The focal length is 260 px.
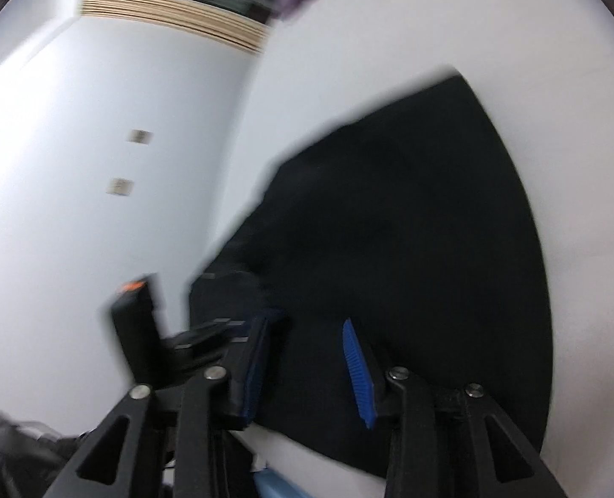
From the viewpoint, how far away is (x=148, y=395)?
0.06 m

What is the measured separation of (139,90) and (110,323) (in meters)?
1.46

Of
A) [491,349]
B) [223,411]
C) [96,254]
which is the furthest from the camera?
[96,254]

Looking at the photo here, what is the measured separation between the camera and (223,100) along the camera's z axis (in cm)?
127.9

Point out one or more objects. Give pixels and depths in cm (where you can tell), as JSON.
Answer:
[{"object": "white wall", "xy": [71, 174]}, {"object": "pants", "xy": [409, 226], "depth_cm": 14.1}]

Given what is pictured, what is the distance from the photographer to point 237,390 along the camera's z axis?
72 millimetres

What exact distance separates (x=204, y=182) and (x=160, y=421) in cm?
121.7

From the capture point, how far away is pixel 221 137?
1.23 metres

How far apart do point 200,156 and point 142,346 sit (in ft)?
3.92

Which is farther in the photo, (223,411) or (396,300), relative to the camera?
(396,300)

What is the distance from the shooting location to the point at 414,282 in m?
0.13

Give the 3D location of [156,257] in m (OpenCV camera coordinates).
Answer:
(-0.619, 0.031, 0.953)

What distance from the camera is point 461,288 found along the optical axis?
11.5 centimetres

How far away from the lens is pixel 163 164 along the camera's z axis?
102.8cm

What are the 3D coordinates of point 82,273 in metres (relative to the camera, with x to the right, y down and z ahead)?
(-0.907, 0.092, 0.759)

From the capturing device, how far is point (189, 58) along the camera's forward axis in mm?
1203

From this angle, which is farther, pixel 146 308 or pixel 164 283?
pixel 164 283

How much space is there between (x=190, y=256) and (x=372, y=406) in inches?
43.21
